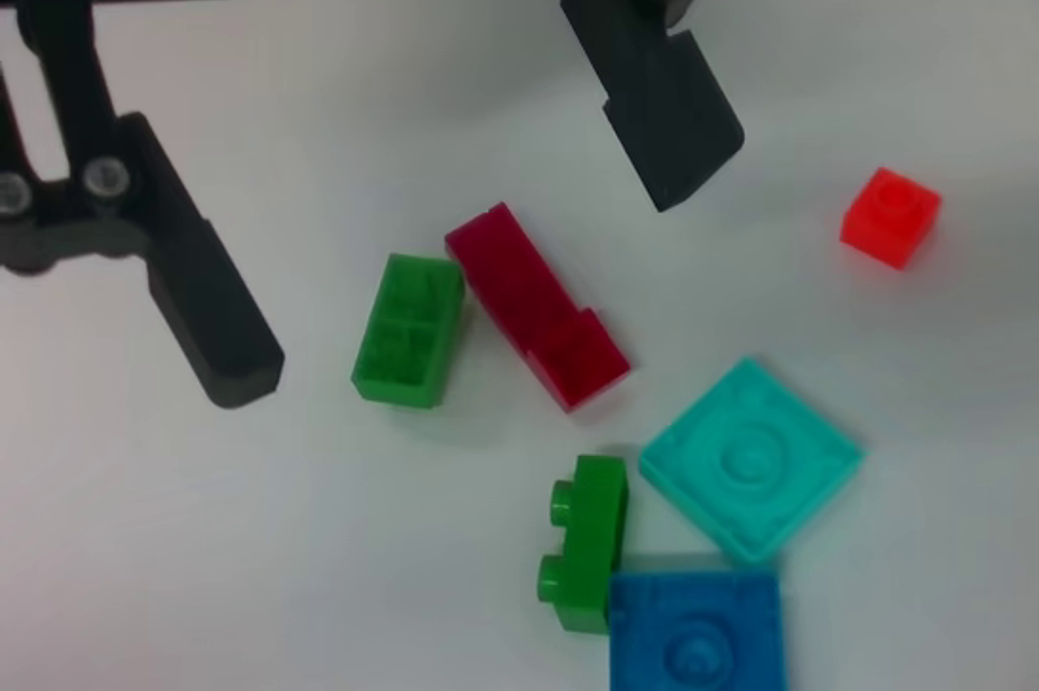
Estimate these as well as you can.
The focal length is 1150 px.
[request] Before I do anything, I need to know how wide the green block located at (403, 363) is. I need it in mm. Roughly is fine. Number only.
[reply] 18
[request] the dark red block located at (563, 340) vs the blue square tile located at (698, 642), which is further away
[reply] dark red block
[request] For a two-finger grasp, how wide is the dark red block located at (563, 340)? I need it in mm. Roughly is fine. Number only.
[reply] 16
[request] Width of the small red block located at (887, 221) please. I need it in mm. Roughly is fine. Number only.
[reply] 17
